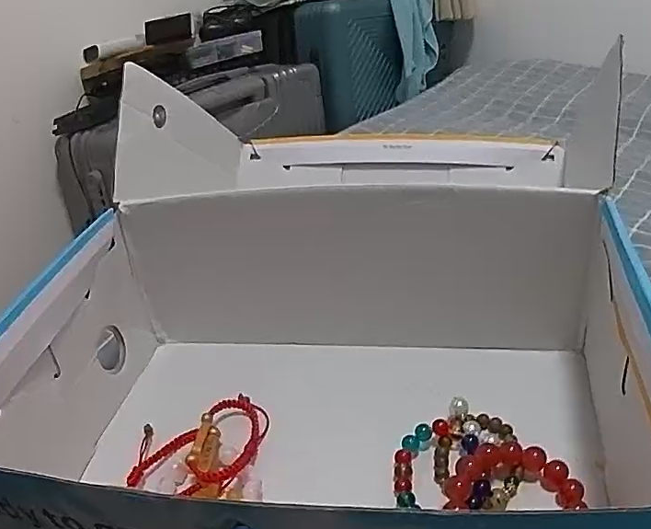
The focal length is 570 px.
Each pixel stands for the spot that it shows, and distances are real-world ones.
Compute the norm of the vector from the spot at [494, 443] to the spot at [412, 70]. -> Roughly 1027mm
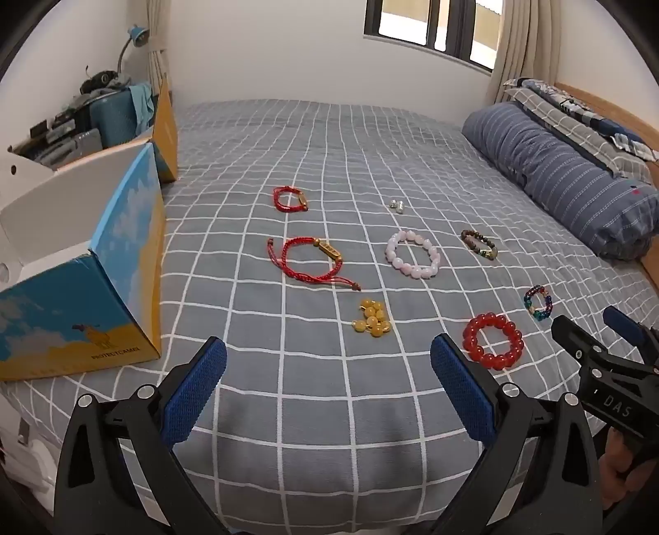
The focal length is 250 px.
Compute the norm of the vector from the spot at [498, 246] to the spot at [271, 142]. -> Roughly 626mm
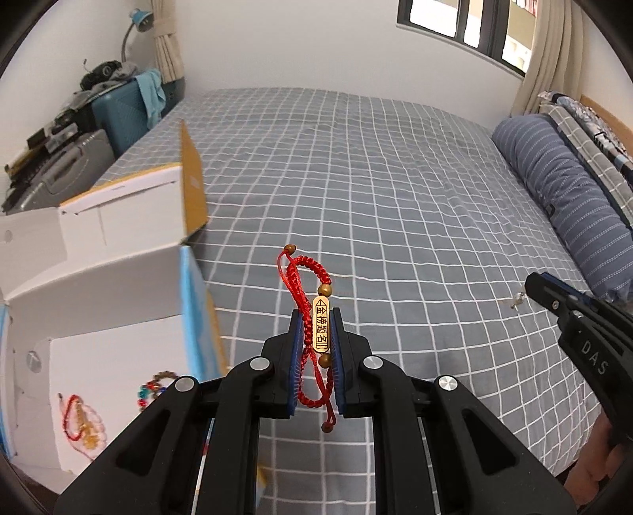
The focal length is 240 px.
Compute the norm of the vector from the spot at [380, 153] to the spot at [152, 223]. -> Roughly 591mm
